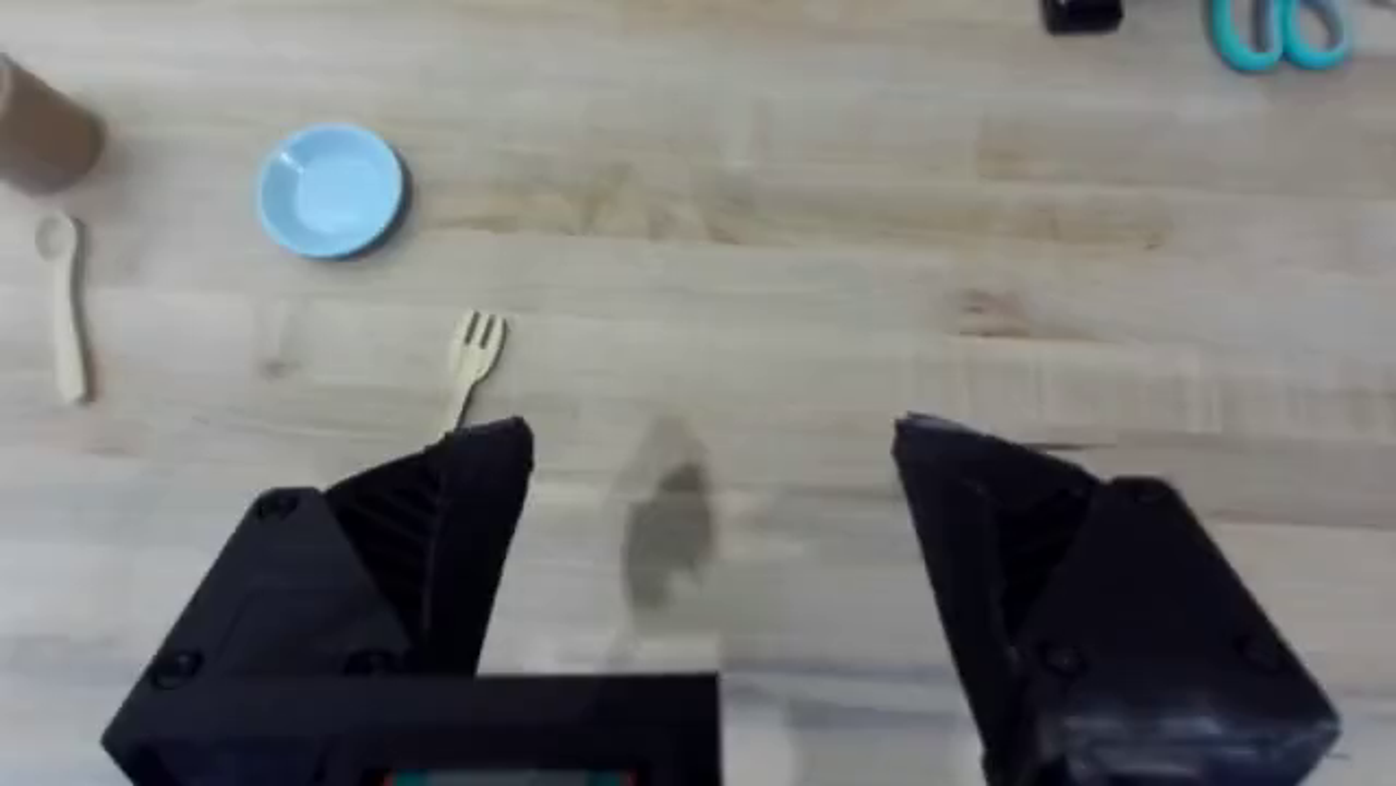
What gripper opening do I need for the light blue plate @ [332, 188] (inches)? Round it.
Something like 3 in.

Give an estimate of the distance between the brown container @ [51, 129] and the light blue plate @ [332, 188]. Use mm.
The distance is about 144 mm.

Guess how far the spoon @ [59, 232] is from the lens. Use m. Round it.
I'd estimate 0.44 m.

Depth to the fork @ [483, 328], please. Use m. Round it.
The fork @ [483, 328] sits about 0.43 m away.

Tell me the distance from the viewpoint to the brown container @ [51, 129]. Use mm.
The camera is 421 mm from the brown container @ [51, 129].

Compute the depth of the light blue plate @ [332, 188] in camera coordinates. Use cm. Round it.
Maybe 44 cm.

